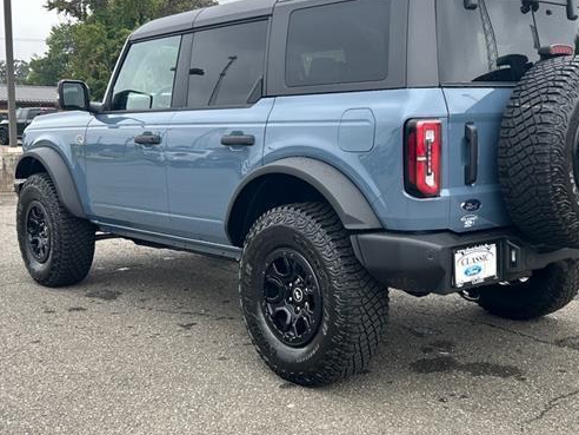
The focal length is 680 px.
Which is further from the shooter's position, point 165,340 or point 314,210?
point 165,340

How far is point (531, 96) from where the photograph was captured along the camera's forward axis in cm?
303

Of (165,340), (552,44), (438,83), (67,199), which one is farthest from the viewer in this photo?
(67,199)

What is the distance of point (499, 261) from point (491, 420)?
2.37ft

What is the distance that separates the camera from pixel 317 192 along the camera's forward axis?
3511 millimetres

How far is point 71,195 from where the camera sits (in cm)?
535

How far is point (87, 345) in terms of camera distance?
4195 mm

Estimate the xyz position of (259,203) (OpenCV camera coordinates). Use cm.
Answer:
(-17, -8, 392)

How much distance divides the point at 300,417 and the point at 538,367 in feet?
4.58

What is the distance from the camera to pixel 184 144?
422cm

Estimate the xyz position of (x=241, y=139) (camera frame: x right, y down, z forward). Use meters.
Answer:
(-0.26, -0.43, 3.78)

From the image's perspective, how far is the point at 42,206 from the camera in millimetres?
5554

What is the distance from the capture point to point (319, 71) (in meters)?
3.52

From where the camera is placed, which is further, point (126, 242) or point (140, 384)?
point (126, 242)

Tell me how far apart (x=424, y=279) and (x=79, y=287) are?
3592mm

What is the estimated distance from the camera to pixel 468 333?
428 cm

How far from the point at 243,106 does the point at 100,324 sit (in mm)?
1827

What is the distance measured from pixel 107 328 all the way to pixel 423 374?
6.98 feet

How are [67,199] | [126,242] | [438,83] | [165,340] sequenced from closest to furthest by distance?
[438,83]
[165,340]
[67,199]
[126,242]

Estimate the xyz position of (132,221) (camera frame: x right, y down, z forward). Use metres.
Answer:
(-1.11, 0.02, 4.88)

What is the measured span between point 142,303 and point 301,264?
216cm

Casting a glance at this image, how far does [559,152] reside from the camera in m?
2.93

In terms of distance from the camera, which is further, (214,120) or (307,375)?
(214,120)
